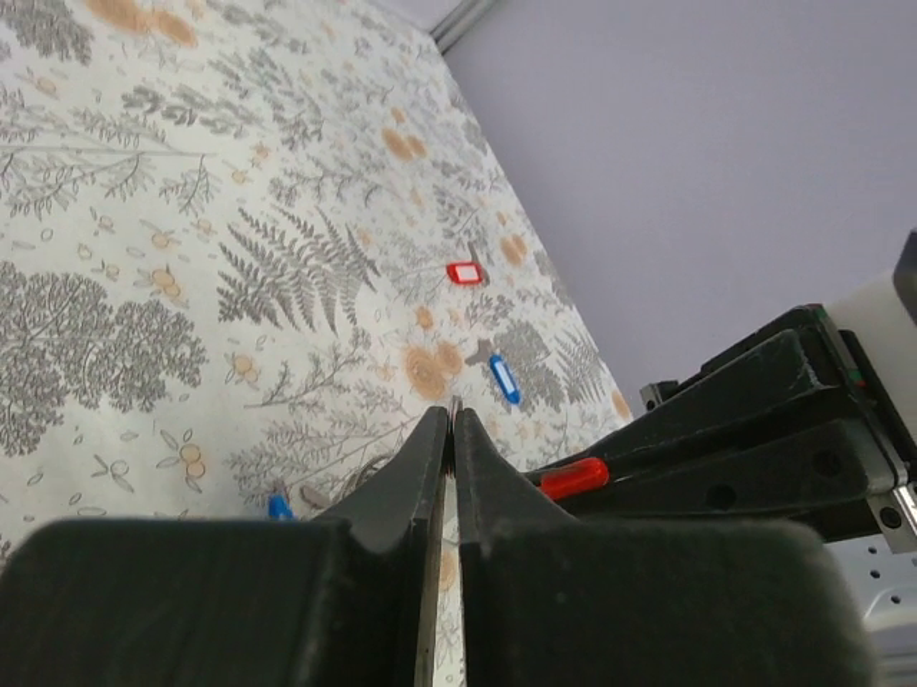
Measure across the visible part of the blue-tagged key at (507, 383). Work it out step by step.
Actual size ≈ 5.1 cm
Edge pixels: (493, 355), (518, 405)
Size in pixels = √((518 - 493)² + (405 - 355)²) = 56 px
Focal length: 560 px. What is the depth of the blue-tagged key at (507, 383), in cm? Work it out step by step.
Distance = focal length × actual size / size in pixels = 560 × 5.1 / 56 = 51.0 cm
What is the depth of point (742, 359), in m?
0.179
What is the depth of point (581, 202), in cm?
77.9
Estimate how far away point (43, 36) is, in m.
0.300
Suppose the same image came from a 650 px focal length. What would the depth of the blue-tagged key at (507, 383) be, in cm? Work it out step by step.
Distance = focal length × actual size / size in pixels = 650 × 5.1 / 56 = 59.2 cm
